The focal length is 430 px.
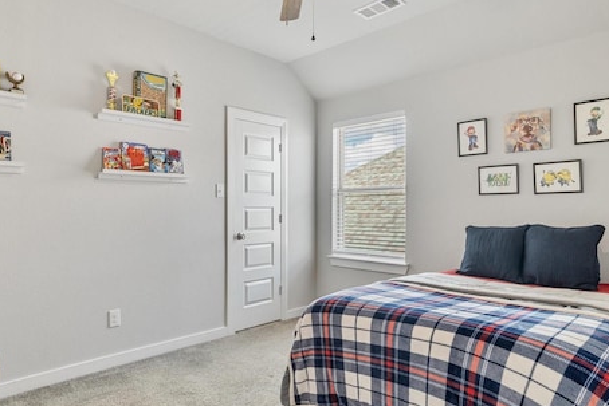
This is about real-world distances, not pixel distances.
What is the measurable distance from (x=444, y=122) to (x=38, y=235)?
324 cm

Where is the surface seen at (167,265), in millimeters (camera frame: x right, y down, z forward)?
(-1085, 495, 3287)

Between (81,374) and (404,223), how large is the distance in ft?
9.51

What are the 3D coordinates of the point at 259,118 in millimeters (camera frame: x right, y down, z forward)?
(-433, -797, 4020)

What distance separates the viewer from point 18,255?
252 cm

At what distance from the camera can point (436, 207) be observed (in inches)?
150

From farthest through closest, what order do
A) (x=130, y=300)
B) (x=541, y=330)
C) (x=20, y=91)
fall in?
(x=130, y=300) → (x=20, y=91) → (x=541, y=330)

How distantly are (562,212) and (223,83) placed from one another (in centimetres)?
282

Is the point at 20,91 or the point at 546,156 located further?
the point at 546,156

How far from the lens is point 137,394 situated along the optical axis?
2.53m

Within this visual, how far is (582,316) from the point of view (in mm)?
1934

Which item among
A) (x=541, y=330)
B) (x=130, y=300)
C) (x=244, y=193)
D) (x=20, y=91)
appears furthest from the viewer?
(x=244, y=193)

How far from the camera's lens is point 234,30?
11.5ft

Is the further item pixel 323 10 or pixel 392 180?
pixel 392 180

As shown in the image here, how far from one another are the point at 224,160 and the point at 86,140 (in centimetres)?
118

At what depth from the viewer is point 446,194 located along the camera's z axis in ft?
12.3

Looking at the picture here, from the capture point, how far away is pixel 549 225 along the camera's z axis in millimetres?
3216

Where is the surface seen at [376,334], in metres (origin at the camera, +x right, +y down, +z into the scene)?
(0.33, 0.62, 2.03)

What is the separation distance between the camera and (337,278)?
177 inches

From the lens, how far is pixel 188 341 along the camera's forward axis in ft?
11.2

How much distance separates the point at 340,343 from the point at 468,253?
1.46 m

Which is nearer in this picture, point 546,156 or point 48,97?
point 48,97

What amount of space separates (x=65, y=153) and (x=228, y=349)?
1903mm
